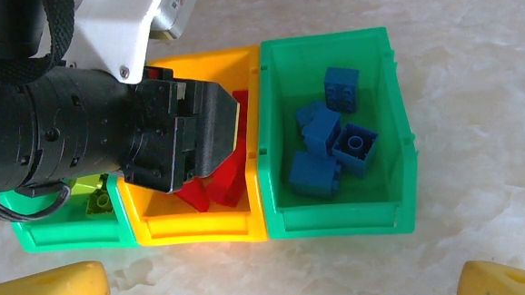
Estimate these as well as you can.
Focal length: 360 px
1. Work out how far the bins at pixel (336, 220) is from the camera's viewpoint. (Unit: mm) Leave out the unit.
292
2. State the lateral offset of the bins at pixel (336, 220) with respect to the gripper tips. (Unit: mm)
right 45
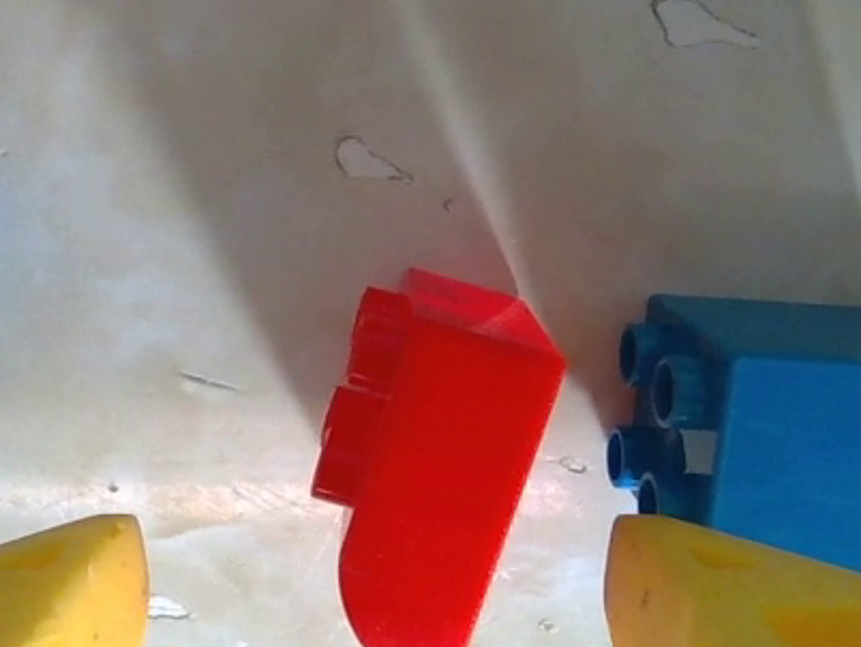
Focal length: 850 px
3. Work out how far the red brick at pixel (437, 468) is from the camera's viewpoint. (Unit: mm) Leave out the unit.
101
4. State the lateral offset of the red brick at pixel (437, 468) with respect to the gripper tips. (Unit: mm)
right 7
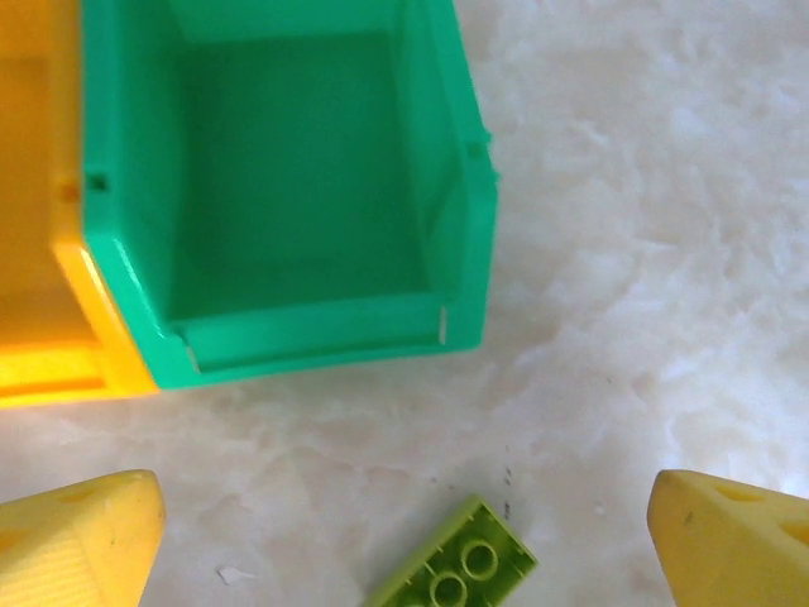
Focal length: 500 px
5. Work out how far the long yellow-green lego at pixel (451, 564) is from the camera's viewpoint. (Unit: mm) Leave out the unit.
186
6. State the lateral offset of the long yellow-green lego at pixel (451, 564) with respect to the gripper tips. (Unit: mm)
right 17
